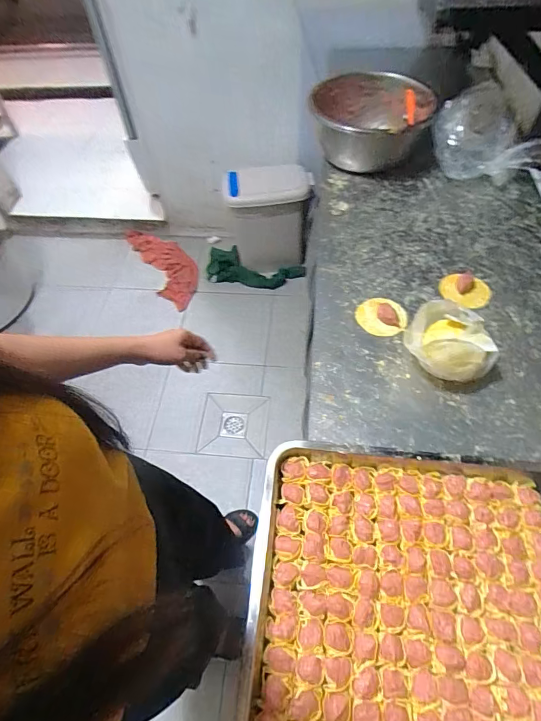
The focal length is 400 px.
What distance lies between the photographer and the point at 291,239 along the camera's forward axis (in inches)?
70.77

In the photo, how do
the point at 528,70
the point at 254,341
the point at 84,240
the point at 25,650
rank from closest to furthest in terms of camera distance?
the point at 25,650 → the point at 528,70 → the point at 254,341 → the point at 84,240

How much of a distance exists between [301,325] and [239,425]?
503 millimetres

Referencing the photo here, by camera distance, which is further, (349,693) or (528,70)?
(528,70)

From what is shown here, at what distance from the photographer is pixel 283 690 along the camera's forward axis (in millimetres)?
403

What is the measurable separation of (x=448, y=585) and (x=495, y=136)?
0.87 m

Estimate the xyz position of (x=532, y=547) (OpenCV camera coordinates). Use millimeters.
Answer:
(306, 218, 466)

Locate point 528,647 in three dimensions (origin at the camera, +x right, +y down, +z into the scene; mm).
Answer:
(268, 298, 414)

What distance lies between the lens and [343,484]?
518 mm

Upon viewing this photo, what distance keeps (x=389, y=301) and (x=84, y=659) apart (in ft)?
2.14

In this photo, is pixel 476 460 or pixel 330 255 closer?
pixel 476 460

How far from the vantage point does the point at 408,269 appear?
770 millimetres

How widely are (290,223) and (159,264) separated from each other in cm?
69.2

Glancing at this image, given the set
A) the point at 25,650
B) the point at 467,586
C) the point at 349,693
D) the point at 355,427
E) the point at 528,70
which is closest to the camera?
the point at 25,650

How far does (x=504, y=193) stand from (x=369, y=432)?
0.66 metres

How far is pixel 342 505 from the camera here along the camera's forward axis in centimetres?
50.2

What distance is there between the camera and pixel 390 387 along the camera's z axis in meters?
0.63

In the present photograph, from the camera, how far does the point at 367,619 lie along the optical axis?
0.43 m

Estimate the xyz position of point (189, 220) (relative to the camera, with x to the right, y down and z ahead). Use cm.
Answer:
(-41.6, -72.2, 205.3)

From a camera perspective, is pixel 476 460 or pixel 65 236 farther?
pixel 65 236

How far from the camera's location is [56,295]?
6.220 ft

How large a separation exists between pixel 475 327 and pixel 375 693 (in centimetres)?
47.4

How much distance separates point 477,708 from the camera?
1.279 feet
